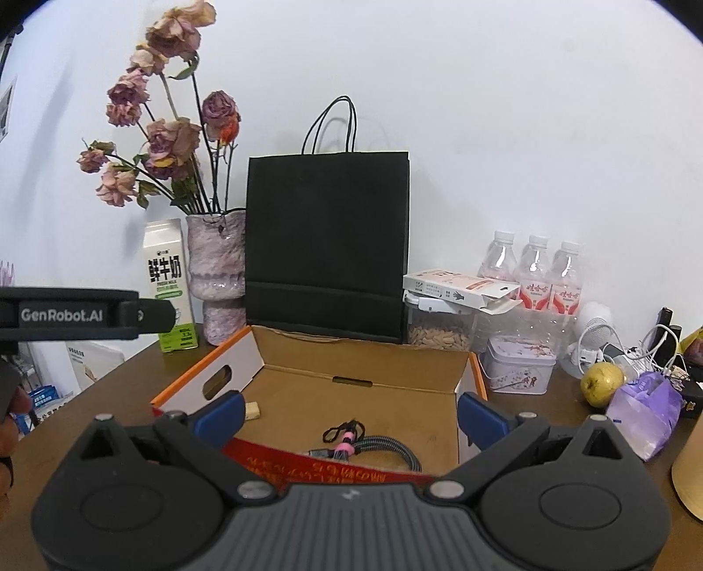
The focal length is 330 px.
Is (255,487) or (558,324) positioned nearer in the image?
(255,487)

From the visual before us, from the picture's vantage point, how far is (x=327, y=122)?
1.640 feet

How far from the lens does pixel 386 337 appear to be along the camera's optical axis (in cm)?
48.2

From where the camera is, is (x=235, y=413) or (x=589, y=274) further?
(x=589, y=274)

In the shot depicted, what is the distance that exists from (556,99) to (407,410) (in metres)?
0.575

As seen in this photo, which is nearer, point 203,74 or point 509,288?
point 509,288

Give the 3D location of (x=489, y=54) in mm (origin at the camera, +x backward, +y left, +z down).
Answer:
(-389, -235, -452)

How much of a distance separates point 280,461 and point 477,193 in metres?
0.486

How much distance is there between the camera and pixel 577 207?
17.66 inches

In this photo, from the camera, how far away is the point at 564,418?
0.378 m

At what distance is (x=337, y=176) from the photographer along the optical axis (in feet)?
1.400

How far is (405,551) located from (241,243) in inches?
20.98

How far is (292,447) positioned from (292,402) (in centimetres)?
8.9

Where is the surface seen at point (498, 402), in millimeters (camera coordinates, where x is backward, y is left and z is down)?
(-423, -207, 123)

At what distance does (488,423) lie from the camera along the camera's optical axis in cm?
10.5

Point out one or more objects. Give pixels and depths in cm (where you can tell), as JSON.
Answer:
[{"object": "tin", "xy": [518, 367], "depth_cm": 43.0}, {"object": "purple bag", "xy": [646, 406]}, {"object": "yellow fruit", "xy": [602, 384], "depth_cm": 36.4}, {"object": "braided cable", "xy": [374, 447]}]

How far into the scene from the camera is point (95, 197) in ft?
2.173

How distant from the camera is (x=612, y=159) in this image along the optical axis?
0.395 meters
